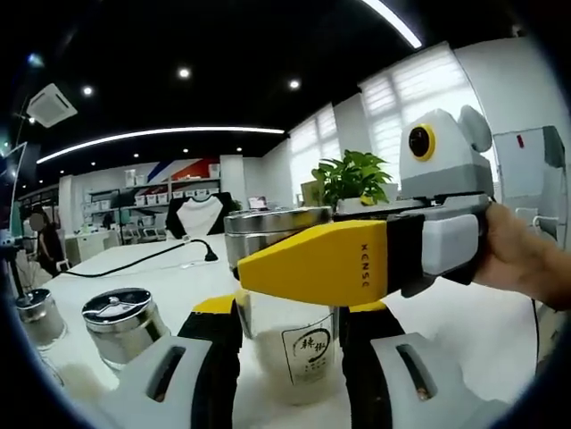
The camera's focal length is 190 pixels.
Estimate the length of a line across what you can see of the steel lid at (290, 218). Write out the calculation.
Actual span ~ 4.3 cm
Opposite edges: (225, 225), (331, 215)
Apparent span = sqrt((331 - 225)**2 + (225 - 215)**2) = 106 px
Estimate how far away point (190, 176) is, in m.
4.626
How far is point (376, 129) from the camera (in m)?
2.314
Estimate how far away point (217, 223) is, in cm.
106.5
